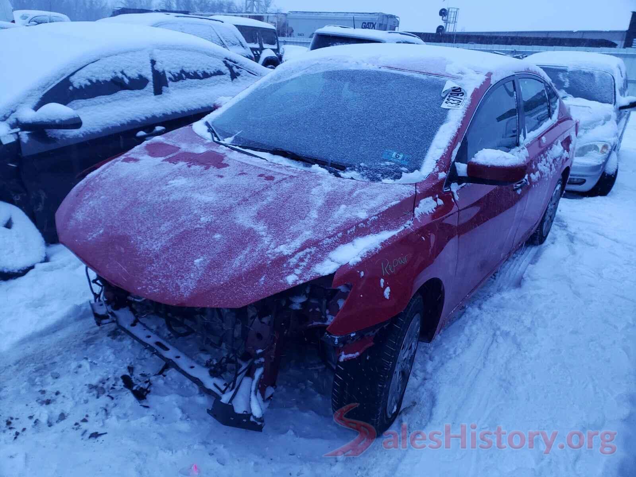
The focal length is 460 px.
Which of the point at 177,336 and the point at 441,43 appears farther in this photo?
the point at 441,43

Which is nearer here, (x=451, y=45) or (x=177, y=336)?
(x=177, y=336)

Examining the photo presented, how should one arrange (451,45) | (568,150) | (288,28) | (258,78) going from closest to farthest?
(568,150), (258,78), (451,45), (288,28)

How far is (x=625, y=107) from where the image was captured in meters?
6.66

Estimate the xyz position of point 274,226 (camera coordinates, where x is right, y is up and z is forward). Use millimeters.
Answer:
(-190, 53, 1990)

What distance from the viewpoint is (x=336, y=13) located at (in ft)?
93.2

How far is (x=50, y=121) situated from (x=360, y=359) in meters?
2.73

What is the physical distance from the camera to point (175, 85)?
14.4 feet

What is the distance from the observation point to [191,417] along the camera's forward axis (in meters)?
2.34

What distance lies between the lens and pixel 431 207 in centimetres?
226

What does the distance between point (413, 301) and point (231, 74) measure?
12.6ft

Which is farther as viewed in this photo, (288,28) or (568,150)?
(288,28)

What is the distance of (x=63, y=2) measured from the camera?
2279 inches

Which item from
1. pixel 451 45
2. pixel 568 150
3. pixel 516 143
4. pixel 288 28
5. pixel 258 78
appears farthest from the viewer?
pixel 288 28

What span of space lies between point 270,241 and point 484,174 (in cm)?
118

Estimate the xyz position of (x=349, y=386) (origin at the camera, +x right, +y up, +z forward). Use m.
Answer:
(0.15, -0.69, 2.13)

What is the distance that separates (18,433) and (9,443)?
6 centimetres

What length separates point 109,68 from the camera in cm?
388

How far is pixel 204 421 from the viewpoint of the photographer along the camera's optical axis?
7.64 ft

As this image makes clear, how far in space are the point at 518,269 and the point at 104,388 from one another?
3.45 meters

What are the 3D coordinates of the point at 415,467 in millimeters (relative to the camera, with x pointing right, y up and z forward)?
(471, -1108, 2213)

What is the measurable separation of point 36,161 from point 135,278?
83.9 inches

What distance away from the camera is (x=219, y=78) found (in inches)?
192
